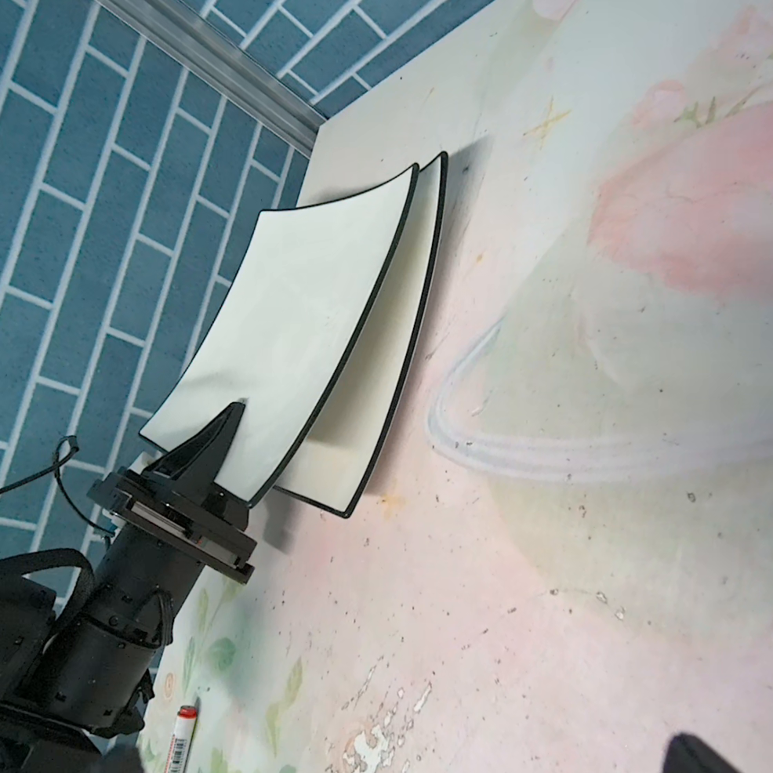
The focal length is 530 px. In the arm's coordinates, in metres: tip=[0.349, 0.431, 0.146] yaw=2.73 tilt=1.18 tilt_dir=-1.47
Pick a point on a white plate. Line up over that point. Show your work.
White plate: at (289, 329)
Spot straight below the gripper: (701, 759)
Error right in the picture ≈ -0.194 m
Error up in the picture ≈ 0.257 m
Picture right, in the arm's axes = (cos(yaw), sin(yaw)) = (cos(2.73), sin(2.73)) = (-0.916, 0.400)
Picture up, in the arm's axes = (-sin(yaw), cos(yaw)) = (-0.400, -0.916)
Move = error right * picture right + error up * picture up = -0.194 * (-0.916, 0.400) + 0.257 * (-0.400, -0.916) = (0.075, -0.313) m
Target = tip + move = (0.349, 0.431) + (0.075, -0.313) = (0.424, 0.118) m
Distance to move = sqrt(0.075^2 + (-0.313)^2) = 0.322 m
Lined up before the move (within 0.02 m)? 0.322 >= 0.02, so no
